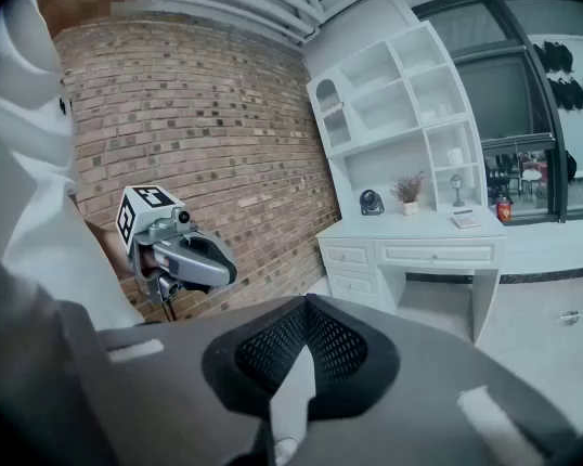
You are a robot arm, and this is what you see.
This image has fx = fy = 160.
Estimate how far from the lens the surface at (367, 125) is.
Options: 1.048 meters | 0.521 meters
1.048 meters

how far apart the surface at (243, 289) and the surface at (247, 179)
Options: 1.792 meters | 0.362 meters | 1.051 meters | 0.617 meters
0.617 meters

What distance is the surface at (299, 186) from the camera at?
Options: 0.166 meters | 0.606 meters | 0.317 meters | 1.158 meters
1.158 meters

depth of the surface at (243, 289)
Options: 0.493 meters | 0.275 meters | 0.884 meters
0.884 meters

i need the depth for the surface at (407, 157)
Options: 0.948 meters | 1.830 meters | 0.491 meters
0.948 meters

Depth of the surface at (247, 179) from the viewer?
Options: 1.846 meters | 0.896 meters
0.896 meters

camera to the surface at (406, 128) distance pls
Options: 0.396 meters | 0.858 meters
0.858 meters

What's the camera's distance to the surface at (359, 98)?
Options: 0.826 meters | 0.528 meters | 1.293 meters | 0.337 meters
0.826 meters

